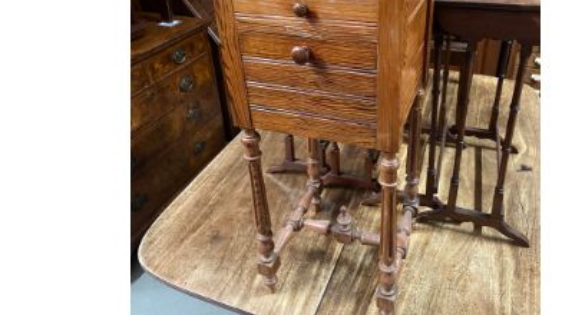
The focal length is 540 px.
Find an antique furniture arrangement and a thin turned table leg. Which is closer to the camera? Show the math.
Antique furniture arrangement: pixel (327, 62), depth: about 103.6 cm
Thin turned table leg: pixel (509, 133), depth: about 149.4 cm
Compare the depths: 103.6 < 149.4
Closer to the camera: antique furniture arrangement
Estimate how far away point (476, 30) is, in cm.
132.4
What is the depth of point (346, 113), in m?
1.07
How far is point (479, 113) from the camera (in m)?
2.11
